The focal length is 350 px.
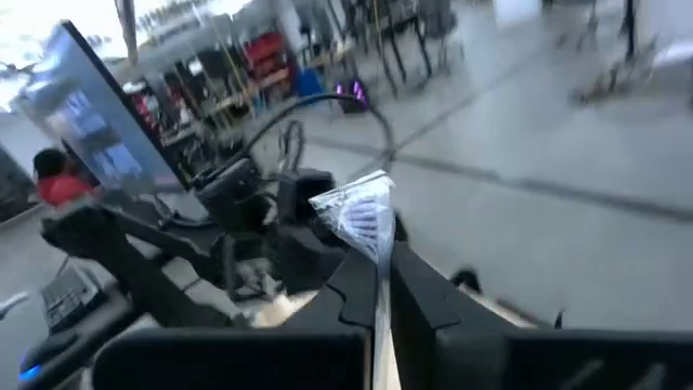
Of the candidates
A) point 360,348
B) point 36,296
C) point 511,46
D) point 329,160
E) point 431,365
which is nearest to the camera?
point 360,348

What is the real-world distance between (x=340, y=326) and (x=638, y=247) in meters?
2.039

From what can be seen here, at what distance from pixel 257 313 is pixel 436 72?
5239 millimetres

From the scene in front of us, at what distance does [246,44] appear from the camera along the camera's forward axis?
5.532 meters

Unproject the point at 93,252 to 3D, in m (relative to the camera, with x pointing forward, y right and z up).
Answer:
(0.483, -0.350, -0.077)

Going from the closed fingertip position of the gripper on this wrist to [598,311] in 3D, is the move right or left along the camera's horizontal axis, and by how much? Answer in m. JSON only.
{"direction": "right", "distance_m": 1.006}

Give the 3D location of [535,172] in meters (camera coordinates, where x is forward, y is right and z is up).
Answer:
(2.375, 1.281, 0.166)

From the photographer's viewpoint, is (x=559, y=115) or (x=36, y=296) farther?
(x=559, y=115)

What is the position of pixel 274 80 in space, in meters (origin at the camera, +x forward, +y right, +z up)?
(5.862, -1.202, 1.944)

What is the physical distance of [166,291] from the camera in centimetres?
54.0

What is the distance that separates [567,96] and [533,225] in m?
1.799

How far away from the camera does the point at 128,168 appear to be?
1017 mm

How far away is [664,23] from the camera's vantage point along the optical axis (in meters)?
2.906

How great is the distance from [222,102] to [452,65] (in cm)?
362.4

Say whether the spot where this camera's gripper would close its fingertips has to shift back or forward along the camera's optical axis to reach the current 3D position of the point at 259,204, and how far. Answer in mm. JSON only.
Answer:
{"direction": "forward", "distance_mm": 267}

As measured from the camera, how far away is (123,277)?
51.2cm

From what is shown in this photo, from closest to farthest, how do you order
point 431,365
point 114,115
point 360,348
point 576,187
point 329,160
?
point 360,348
point 431,365
point 114,115
point 576,187
point 329,160

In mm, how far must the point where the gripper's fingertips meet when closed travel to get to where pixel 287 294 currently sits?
211

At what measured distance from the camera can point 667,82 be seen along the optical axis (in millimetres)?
2663

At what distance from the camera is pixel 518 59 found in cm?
446.8

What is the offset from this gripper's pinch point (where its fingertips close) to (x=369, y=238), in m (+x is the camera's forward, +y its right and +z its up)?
(-0.012, -0.004, 0.007)

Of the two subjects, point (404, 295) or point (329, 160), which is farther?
point (329, 160)

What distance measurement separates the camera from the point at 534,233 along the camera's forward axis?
190.5cm

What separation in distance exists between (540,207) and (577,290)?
0.665 meters

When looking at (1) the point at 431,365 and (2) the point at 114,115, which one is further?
(2) the point at 114,115

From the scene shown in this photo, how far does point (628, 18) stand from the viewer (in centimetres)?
292.8

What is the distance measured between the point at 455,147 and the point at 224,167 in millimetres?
2997
